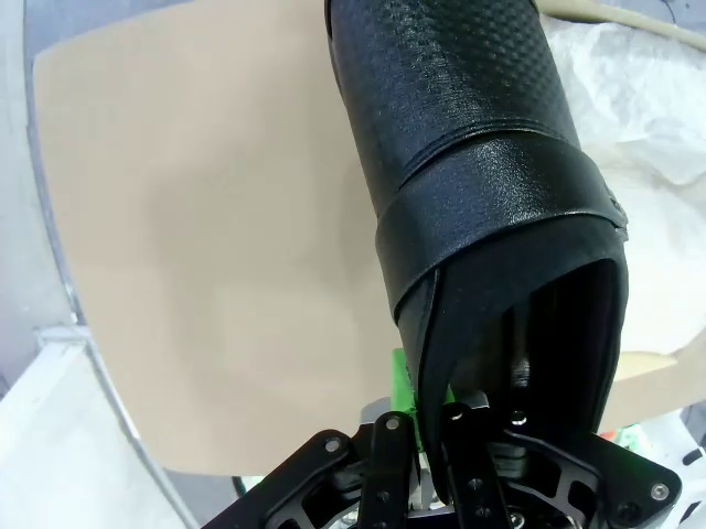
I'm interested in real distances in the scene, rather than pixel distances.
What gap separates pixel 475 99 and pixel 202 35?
0.998 ft

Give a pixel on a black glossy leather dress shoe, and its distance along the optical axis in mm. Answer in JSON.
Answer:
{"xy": [463, 165], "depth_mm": 89}

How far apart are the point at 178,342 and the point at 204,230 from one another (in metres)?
0.15

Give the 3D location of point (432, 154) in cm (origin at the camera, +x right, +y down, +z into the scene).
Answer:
(1.9, -2.9, 9.4)

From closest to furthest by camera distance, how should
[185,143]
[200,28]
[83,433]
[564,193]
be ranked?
[564,193], [200,28], [185,143], [83,433]

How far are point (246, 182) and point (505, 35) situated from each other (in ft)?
0.96

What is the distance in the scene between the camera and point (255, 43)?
0.30 m

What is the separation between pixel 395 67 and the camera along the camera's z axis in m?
0.10

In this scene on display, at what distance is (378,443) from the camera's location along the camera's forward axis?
0.334 feet

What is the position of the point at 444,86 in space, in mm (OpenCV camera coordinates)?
(23, -48, 95)

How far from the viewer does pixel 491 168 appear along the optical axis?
0.283 feet

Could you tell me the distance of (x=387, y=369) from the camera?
1.486 feet

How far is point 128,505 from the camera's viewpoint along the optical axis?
1.49 meters

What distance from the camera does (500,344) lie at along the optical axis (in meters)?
0.14

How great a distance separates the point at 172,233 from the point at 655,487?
40.6cm

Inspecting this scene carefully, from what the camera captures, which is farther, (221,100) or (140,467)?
(140,467)

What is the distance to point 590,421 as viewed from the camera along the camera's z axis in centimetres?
11.3

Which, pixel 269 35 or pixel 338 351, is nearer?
pixel 269 35
